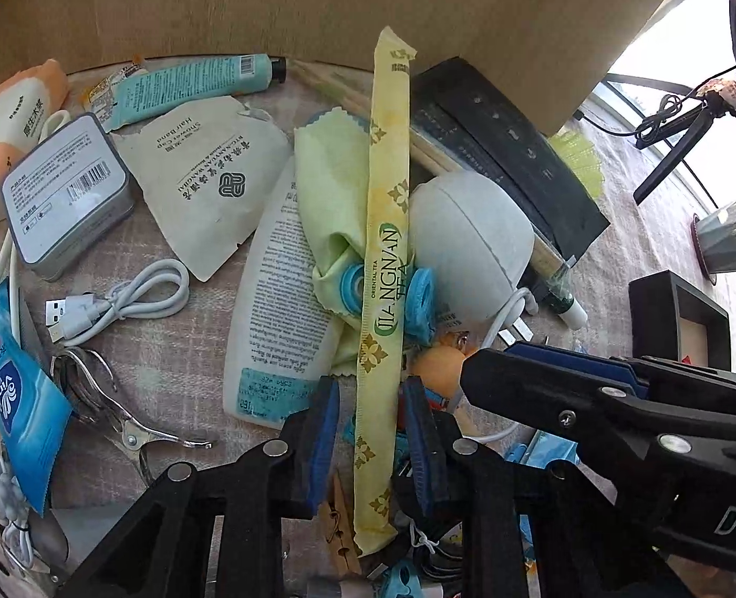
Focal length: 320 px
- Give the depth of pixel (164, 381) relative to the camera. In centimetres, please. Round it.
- About 12 cm.
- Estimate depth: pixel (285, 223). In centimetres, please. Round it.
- Roughly 12 cm.
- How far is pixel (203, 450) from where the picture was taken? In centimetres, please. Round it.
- About 12 cm from the camera.
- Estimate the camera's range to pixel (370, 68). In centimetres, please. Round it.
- The camera is 18 cm from pixel (370, 68).
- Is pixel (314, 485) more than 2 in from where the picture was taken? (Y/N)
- Y
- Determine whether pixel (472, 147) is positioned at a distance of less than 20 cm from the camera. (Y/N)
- Y
